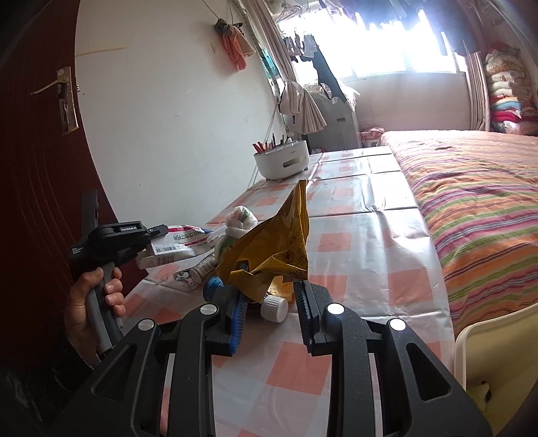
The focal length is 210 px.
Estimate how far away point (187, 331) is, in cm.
6.3
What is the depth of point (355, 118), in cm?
192.2
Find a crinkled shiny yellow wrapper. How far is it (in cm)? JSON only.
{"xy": [273, 249], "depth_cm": 11.4}
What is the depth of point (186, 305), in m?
0.292
